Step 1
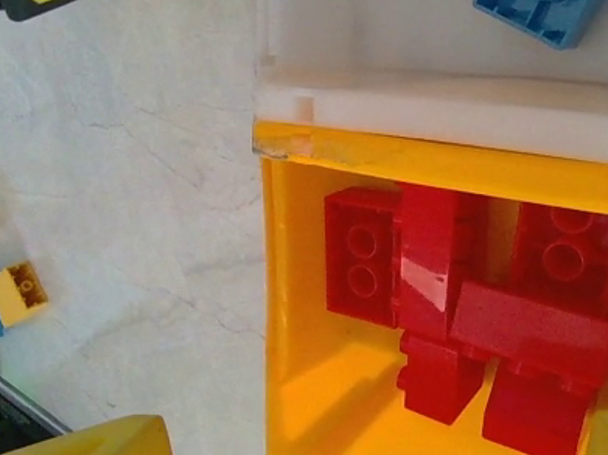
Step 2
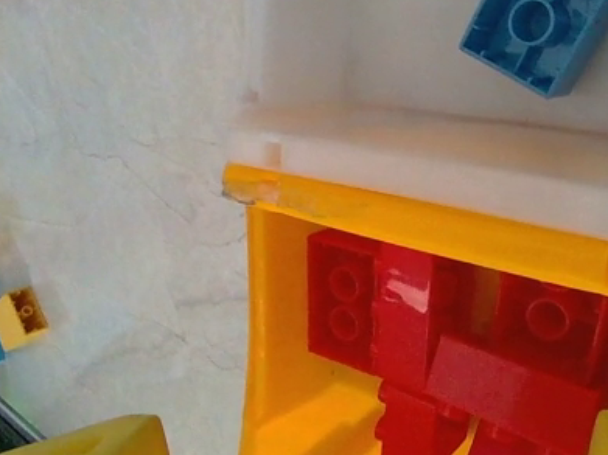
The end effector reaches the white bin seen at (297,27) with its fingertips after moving 1.0 in to the left, 1.5 in up and 5.7 in forward.
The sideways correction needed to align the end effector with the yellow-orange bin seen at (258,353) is 1.7 in to the left.
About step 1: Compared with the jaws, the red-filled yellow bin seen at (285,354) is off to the left.
